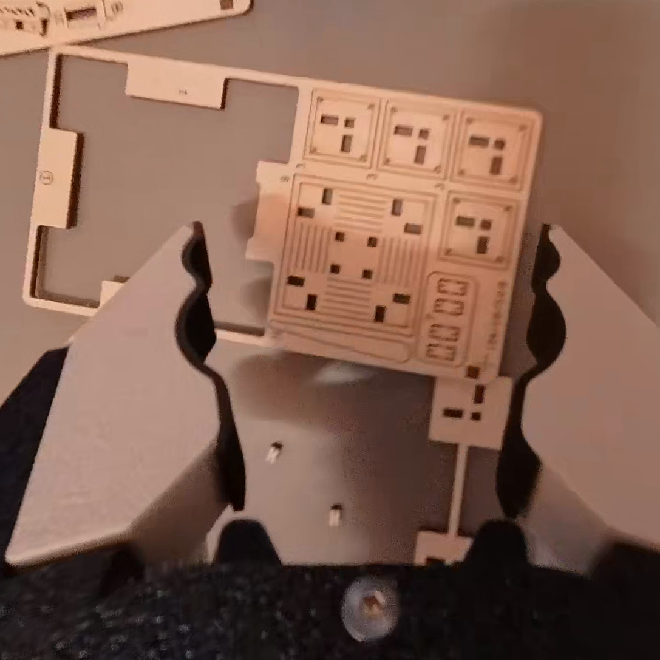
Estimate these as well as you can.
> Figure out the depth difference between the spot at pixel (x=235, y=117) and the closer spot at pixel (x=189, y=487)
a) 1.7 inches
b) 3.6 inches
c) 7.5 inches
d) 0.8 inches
b
